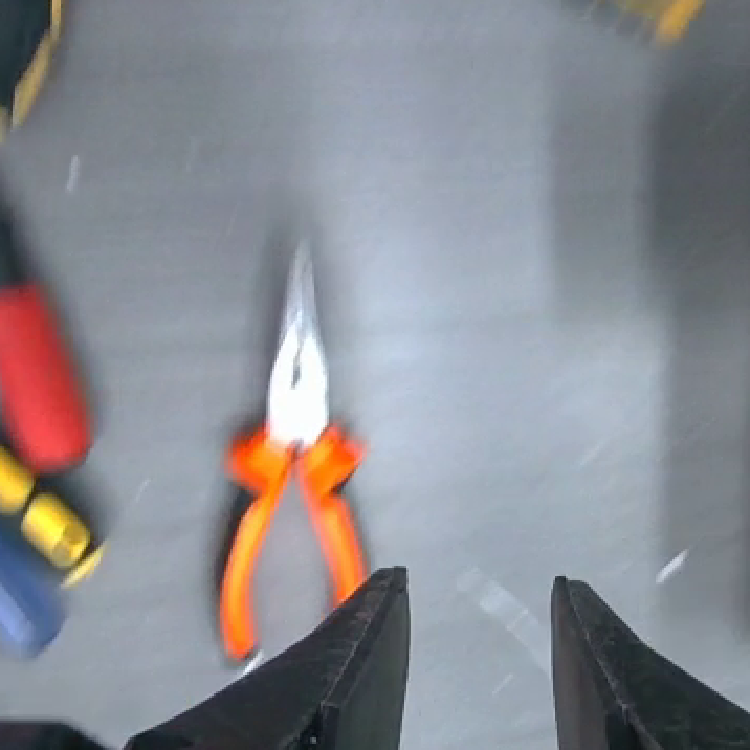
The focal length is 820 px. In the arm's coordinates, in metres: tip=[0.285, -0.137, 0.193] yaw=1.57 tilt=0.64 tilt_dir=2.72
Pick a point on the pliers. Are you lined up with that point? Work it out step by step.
Pliers: at (300, 438)
Spot straight below the gripper: (346, 405)
Gap right in the image ~ -0.019 m
Gap up in the image ~ -0.008 m
Image right, in the arm's axes = (cos(yaw), sin(yaw)) = (cos(1.57), sin(1.57)) = (0.001, 1.000)
Image up, in the arm's axes = (-sin(yaw), cos(yaw)) = (-1.000, 0.001)
Move = gap right * image right + gap up * image up = -0.019 * (0.001, 1.000) + (-0.008) * (-1.000, 0.001) = (0.008, -0.019) m
Goal = tip + move = (0.285, -0.137) + (0.008, -0.019) = (0.293, -0.156) m
Length of the move = sqrt(0.008**2 + (-0.019)**2) = 0.021 m
Lined up (within 0.02 m)? 0.021 >= 0.02, so no
